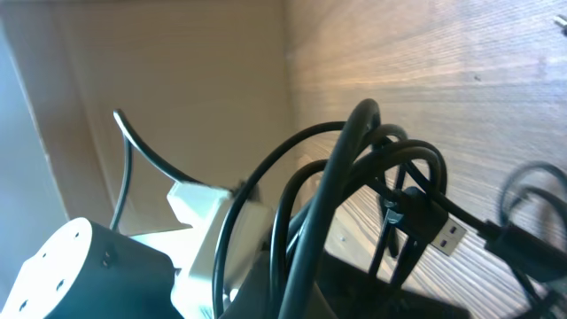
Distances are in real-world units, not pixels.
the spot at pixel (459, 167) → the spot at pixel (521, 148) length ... 6.0 centimeters
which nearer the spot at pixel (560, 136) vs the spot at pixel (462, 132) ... The spot at pixel (560, 136)
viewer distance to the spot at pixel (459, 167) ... 25.5 centimeters
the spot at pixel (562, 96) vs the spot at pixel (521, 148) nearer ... The spot at pixel (562, 96)
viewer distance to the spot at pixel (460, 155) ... 25.3 centimeters
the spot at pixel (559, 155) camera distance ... 17.6 centimeters
